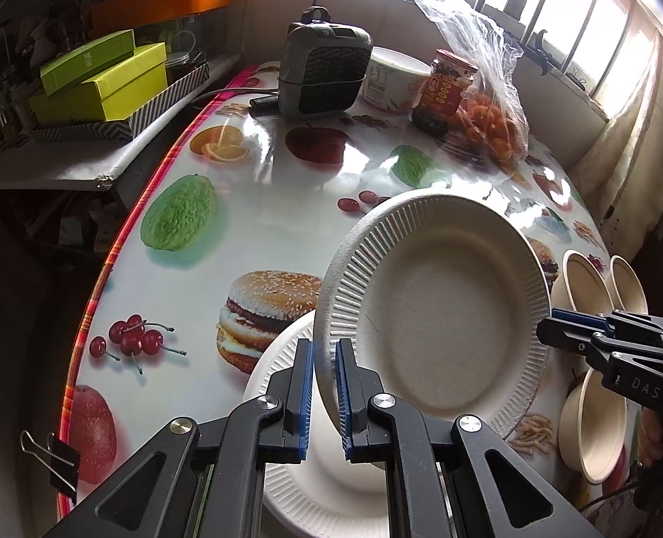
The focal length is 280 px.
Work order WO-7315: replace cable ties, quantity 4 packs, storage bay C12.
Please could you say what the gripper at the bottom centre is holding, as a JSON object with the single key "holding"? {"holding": "white disposable plate"}
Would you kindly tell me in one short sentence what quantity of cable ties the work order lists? The work order lists 4 packs of cable ties.
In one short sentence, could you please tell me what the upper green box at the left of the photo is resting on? It is resting on top of another yellow-green box.
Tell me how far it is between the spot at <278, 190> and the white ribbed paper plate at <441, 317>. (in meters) 0.186
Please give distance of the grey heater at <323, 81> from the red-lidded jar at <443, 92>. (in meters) 0.176
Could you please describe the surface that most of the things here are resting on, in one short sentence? They are on a table with a shiny white covering printed with pictures of food such as fruit and burgers.
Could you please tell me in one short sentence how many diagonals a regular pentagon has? A regular pentagon has five diagonals.
